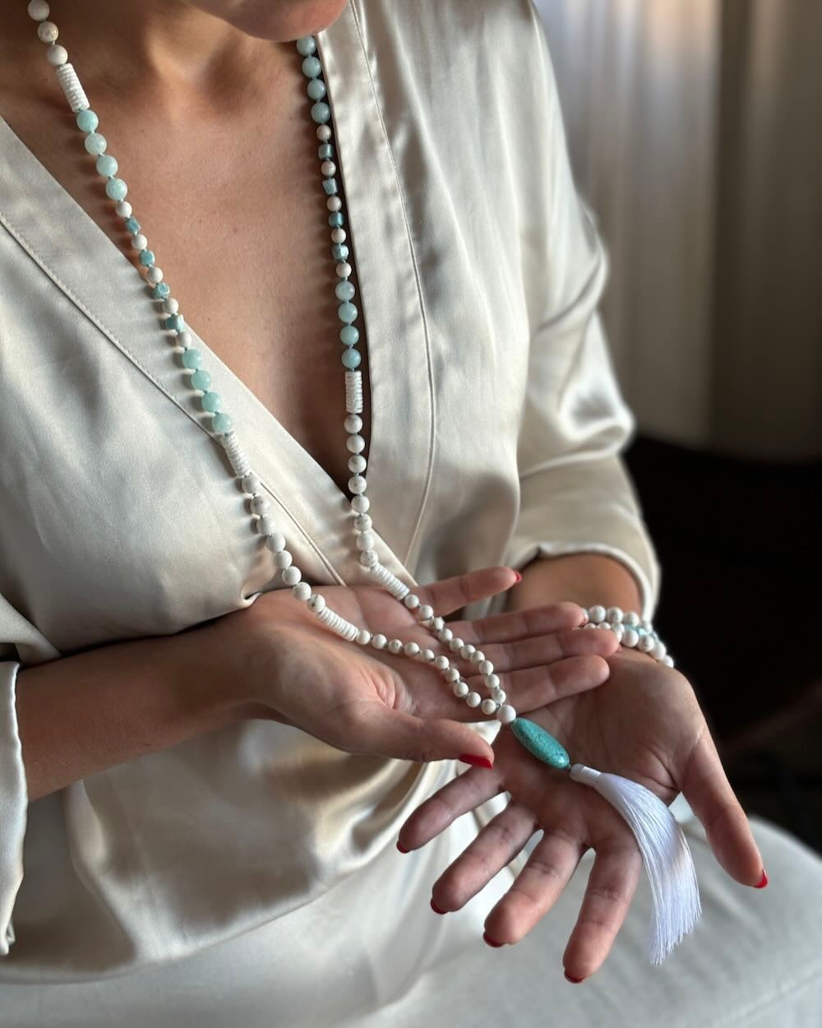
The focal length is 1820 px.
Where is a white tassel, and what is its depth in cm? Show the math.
Pixel: (654, 856)
Edges: (620, 776), (685, 934)
Size in the image = sqrt((685 - 620)**2 + (934 - 776)**2) = 171 px
Physical size ~ 7.2 cm
Depth = focal length * physical size / size in the image = 1820 * 7.2 / 171 = 76.6 cm
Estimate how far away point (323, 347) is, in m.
0.857
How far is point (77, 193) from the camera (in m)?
0.808
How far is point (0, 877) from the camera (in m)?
0.788
